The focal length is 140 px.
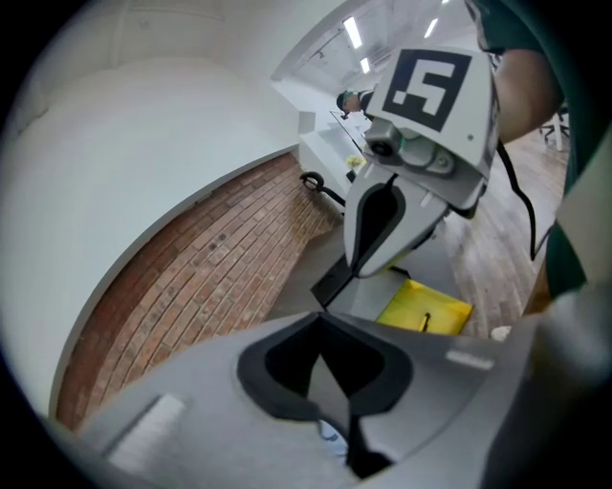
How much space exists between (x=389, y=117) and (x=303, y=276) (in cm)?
77.5

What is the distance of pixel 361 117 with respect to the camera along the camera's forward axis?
3.842m

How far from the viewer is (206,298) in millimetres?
588

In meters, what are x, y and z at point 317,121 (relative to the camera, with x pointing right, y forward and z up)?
(0.104, 1.743, 1.755)

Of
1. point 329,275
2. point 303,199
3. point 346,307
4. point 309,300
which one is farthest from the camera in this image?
point 303,199

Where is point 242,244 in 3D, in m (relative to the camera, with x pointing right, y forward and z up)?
(-0.398, 0.795, -0.012)

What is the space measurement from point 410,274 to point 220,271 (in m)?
0.818

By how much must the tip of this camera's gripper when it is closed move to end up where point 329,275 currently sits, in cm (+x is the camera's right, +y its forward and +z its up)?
(5.9, 39.9, -6.8)

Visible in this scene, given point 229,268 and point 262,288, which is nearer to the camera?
point 229,268

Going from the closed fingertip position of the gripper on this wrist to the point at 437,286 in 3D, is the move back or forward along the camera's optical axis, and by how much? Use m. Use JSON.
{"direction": "forward", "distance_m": 0.173}

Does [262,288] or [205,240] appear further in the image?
[262,288]

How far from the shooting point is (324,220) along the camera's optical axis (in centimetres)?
139.0

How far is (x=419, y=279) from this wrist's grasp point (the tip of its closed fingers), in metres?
0.366

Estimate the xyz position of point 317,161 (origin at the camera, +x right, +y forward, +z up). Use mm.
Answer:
(71, 1323, 797)

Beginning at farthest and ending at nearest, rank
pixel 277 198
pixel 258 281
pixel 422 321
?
pixel 277 198 → pixel 258 281 → pixel 422 321

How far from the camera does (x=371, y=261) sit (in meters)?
0.127

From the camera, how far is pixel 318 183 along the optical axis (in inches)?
39.45

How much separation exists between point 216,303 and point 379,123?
841 millimetres

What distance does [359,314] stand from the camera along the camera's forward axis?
0.329 metres

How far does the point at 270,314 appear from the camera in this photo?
730 mm

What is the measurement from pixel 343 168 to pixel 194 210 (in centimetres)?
156.0

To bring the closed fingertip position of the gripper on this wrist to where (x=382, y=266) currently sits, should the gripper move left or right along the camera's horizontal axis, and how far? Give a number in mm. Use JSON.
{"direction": "right", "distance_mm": 57}

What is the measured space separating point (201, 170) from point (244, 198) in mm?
319

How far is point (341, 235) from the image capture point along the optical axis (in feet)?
2.722

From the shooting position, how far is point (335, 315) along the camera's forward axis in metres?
0.104

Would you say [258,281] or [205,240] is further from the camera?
[258,281]

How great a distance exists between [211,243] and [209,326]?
0.422m
